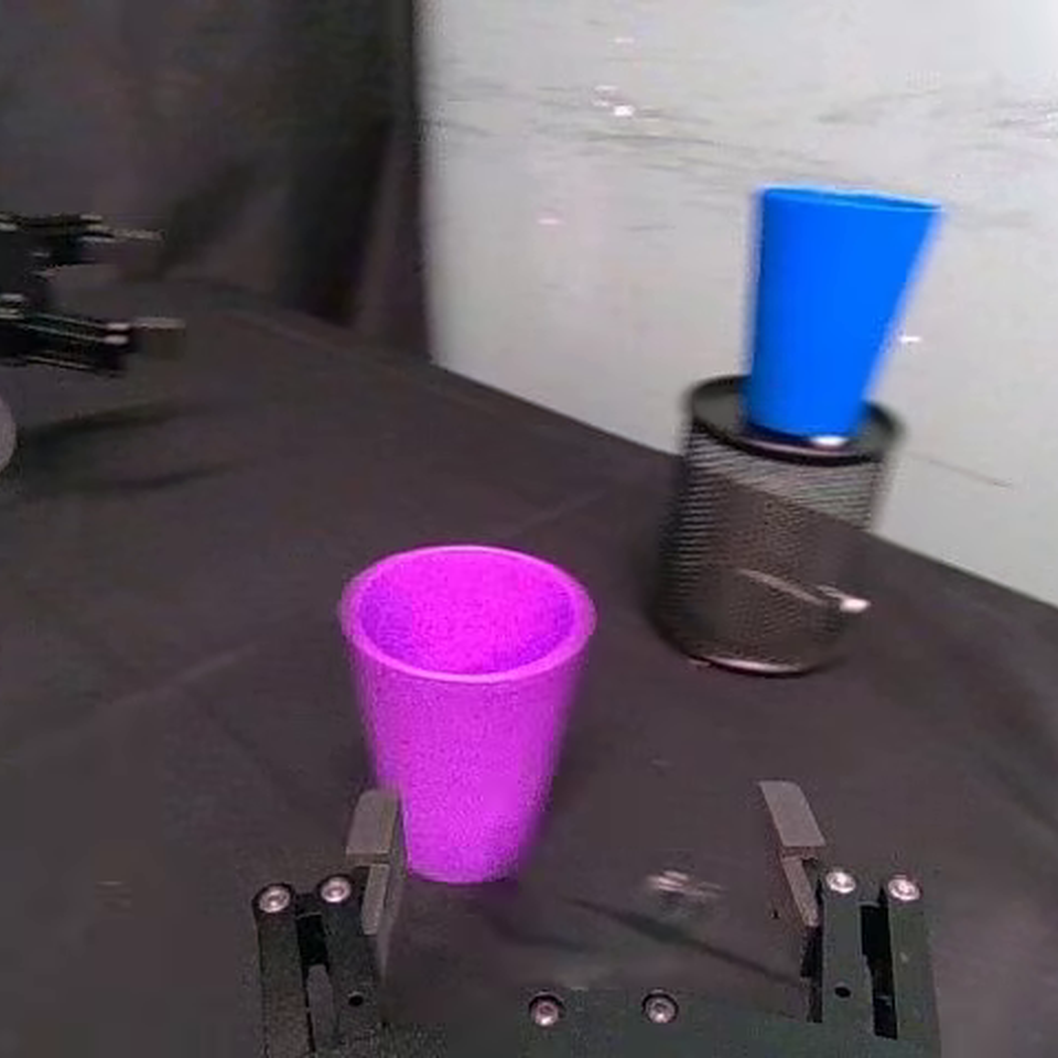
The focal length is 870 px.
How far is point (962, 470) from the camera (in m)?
0.68
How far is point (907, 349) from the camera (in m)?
0.68
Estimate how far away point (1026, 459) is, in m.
0.64
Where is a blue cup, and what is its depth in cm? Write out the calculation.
Pixel: (832, 309)
Edges: (751, 310), (900, 318)
Apparent size = √((900 − 751)² + (318 − 310)²) = 149 px
Real size ≈ 5.0 cm
Distance from the camera = focal length × real size ÷ apparent size = 870 × 5.0 ÷ 149 = 29.2 cm
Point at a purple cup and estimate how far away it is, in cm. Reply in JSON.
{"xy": [468, 706], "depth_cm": 20.5}
